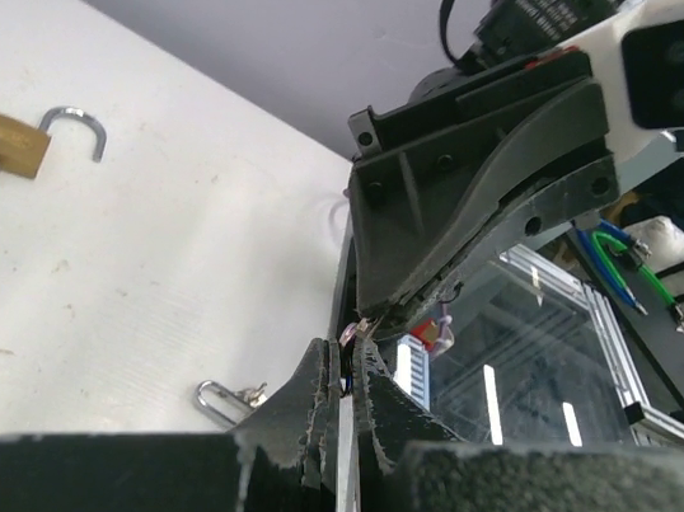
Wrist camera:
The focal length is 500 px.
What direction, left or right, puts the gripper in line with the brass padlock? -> left
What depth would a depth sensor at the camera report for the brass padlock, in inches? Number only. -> 16.2
